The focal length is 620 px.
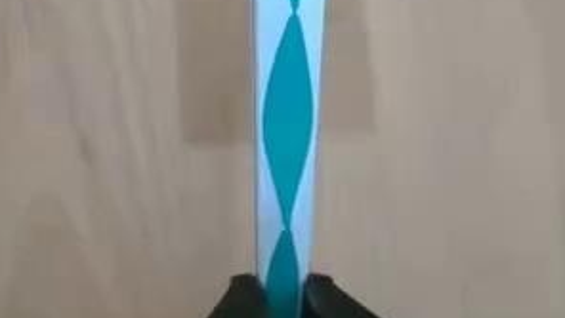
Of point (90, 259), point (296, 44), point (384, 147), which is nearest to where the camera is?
point (296, 44)

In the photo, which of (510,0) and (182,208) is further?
(510,0)

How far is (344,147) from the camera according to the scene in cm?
15.6

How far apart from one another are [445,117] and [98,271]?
3.73 inches

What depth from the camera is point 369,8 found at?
0.164m

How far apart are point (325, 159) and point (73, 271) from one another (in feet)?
0.217

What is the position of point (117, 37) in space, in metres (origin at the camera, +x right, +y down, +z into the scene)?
(-0.040, -0.029, 0.148)

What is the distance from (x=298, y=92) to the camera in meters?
0.106

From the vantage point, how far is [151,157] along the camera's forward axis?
0.477 feet

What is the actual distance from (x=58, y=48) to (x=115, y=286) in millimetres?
58

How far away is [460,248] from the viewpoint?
15.9cm

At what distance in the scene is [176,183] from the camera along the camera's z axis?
0.477 ft

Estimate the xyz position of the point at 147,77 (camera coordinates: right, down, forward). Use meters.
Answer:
(-0.033, -0.020, 0.148)

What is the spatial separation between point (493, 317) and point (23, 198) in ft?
0.386

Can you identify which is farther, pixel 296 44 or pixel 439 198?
pixel 439 198

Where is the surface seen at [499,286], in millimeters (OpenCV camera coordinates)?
(54, 32, 159)

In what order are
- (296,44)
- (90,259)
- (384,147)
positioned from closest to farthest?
(296,44)
(90,259)
(384,147)

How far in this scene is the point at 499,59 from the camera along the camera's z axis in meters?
0.170

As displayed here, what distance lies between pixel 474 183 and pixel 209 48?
75 mm

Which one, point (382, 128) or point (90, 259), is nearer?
point (90, 259)

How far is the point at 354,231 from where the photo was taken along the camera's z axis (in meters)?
0.153

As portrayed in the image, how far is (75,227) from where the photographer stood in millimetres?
139
